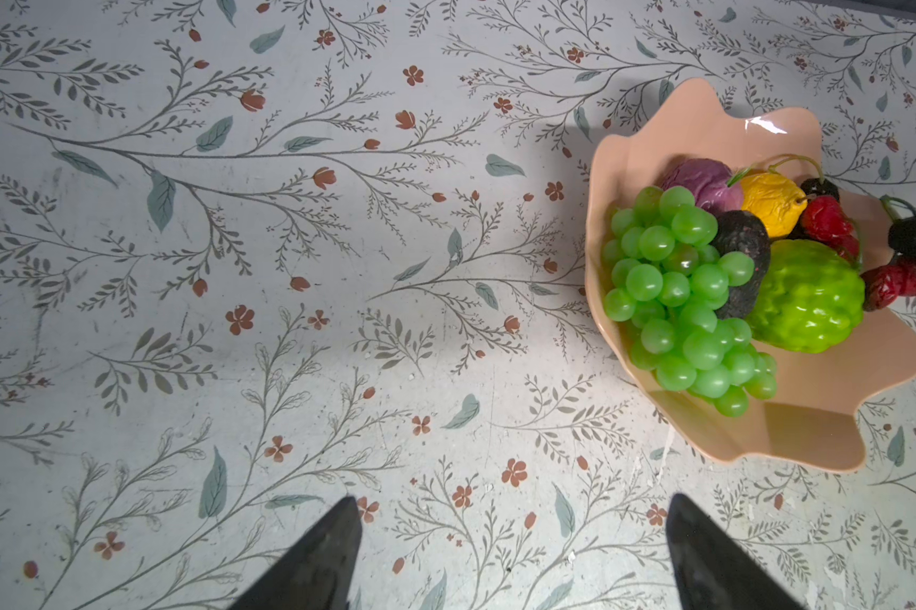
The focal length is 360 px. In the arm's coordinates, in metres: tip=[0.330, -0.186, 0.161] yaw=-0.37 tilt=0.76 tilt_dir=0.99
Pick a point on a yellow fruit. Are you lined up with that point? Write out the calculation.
Yellow fruit: at (775, 198)
Spot straight below the gripper: (464, 458)
Gap right in the picture ≈ 0.206 m
Gap up in the picture ≈ 0.159 m
Picture right, in the arm's axes = (cos(yaw), sin(yaw)) = (cos(-0.37), sin(-0.37)) = (0.932, -0.362)
Picture up, in the arm's axes = (-sin(yaw), cos(yaw)) = (0.362, 0.932)
Move = gap right · picture right + gap up · picture up = 0.206 · (0.932, -0.362) + 0.159 · (0.362, 0.932) = (0.250, 0.074) m
Goal = tip + move = (0.330, -0.186) + (0.250, 0.074) = (0.580, -0.112) m
Length of the move = √(0.250² + 0.074²) = 0.261 m
Lined up (within 0.02 m)? 0.261 ≥ 0.02, so no
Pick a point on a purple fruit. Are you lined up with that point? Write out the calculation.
Purple fruit: at (701, 174)
Spot straight below the gripper: (464, 458)
Gap right in the picture ≈ 0.151 m
Gap up in the picture ≈ 0.172 m
Picture right, in the arm's axes = (cos(yaw), sin(yaw)) = (cos(-0.37), sin(-0.37)) = (0.932, -0.362)
Picture up, in the arm's axes = (-sin(yaw), cos(yaw)) = (0.362, 0.932)
Move = gap right · picture right + gap up · picture up = 0.151 · (0.932, -0.362) + 0.172 · (0.362, 0.932) = (0.203, 0.106) m
Goal = tip + move = (0.330, -0.186) + (0.203, 0.106) = (0.533, -0.080) m
Length of the move = √(0.203² + 0.106²) = 0.229 m
Lined up (within 0.02 m)? 0.229 ≥ 0.02, so no
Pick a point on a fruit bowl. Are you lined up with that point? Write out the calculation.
Fruit bowl: at (800, 427)
Spot straight below the gripper: (464, 458)
Gap right in the picture ≈ 0.214 m
Gap up in the picture ≈ 0.016 m
Picture right, in the arm's axes = (cos(yaw), sin(yaw)) = (cos(-0.37), sin(-0.37)) = (0.932, -0.362)
Picture up, in the arm's axes = (-sin(yaw), cos(yaw)) = (0.362, 0.932)
Move = gap right · picture right + gap up · picture up = 0.214 · (0.932, -0.362) + 0.016 · (0.362, 0.932) = (0.205, -0.063) m
Goal = tip + move = (0.330, -0.186) + (0.205, -0.063) = (0.535, -0.249) m
Length of the move = √(0.205² + (-0.063)²) = 0.214 m
Lined up (within 0.02 m)? 0.214 ≥ 0.02, so no
